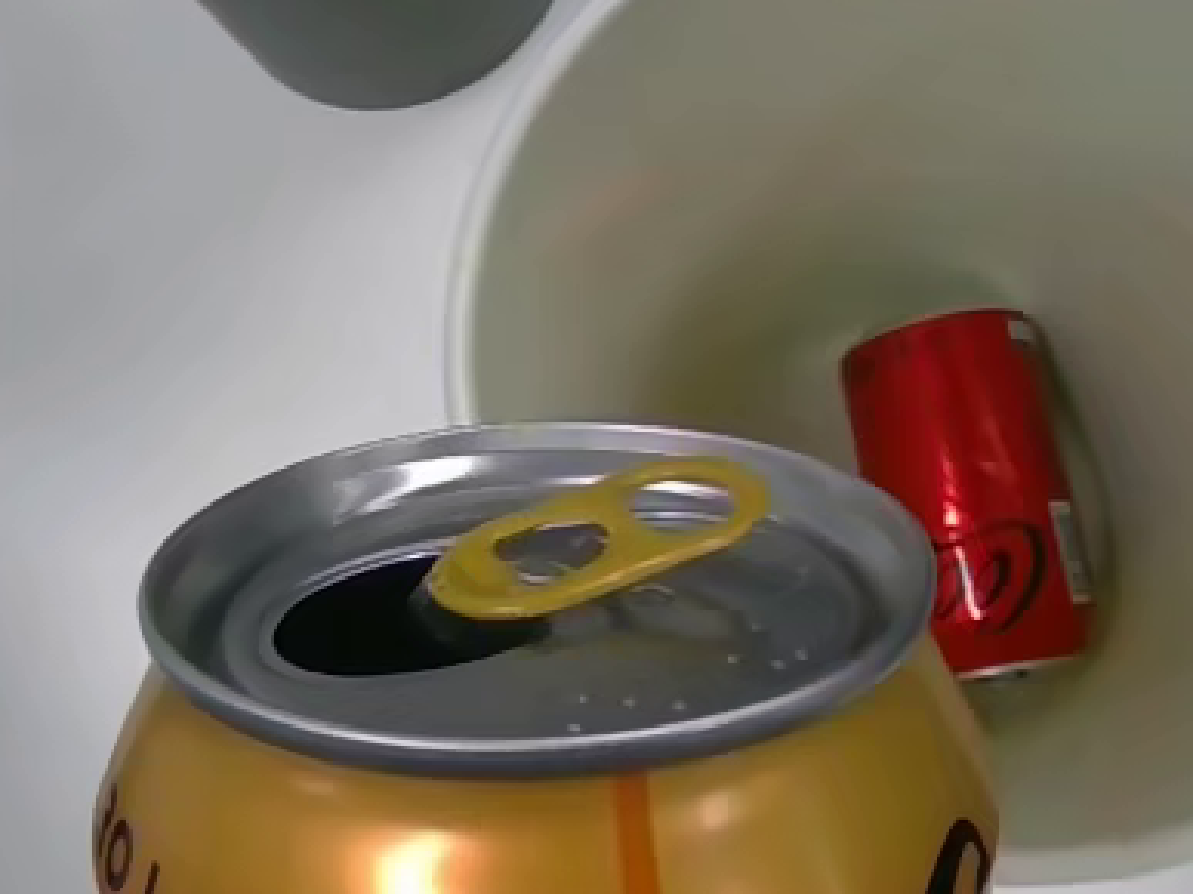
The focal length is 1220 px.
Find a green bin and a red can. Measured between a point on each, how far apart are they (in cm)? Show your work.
Green bin: pixel (766, 97), depth ≈ 30.0 cm
Red can: pixel (975, 494), depth ≈ 39.7 cm
Difference in the image plane ≈ 12.5 cm
Depth difference = 39.7 − 30.0 = 9.7 cm
Total distance = √(difference in the image plane² + depth difference²) = √(12.5² + 9.7²) = 15.8 cm
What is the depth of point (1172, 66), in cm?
27.8
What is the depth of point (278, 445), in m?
0.51
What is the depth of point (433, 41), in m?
0.47
